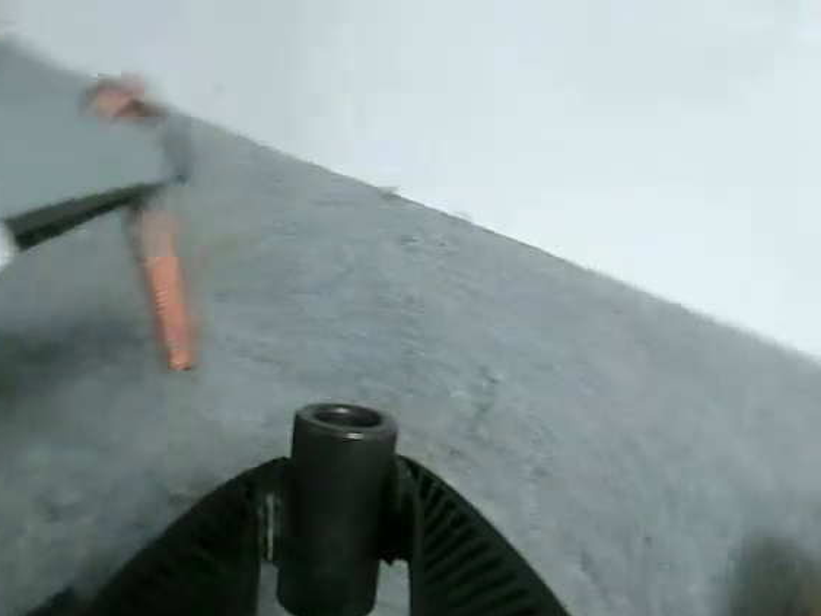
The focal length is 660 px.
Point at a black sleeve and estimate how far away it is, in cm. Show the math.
Pixel: (337, 495)
Opposite edges: (272, 502), (386, 523)
Size in pixels = √((386 - 272)² + (523 - 502)²) = 116 px
Actual size ≈ 2.2 cm
Depth = focal length × actual size / size in pixels = 660 × 2.2 / 116 = 12.5 cm
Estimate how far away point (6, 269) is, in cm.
35.3
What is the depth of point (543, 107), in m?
0.437
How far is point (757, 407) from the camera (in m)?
0.372
